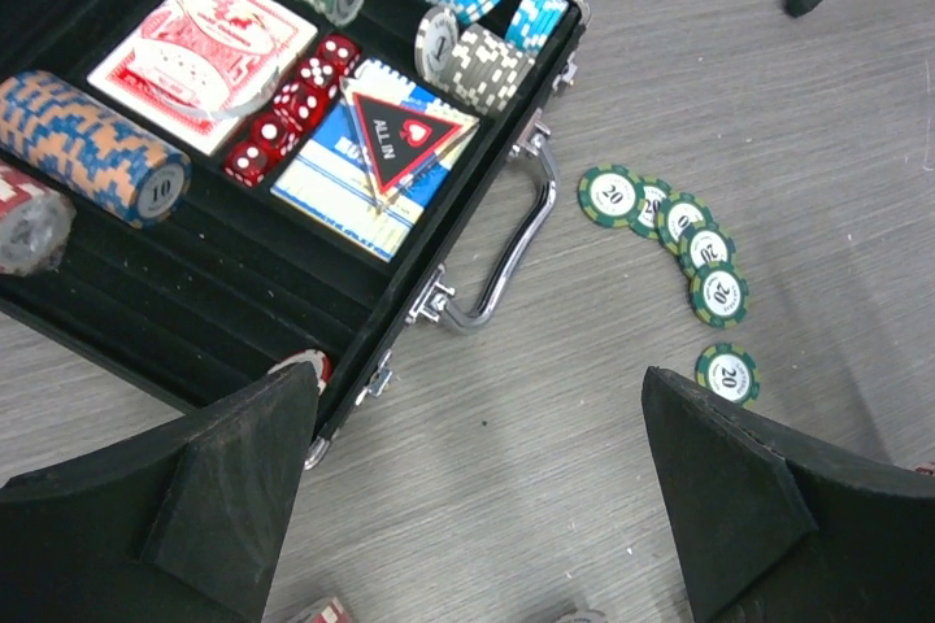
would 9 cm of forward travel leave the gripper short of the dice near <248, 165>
Yep.
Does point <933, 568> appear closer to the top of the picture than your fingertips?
Nope.
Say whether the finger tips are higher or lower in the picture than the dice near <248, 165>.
Lower.
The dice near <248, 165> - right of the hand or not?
Nope.
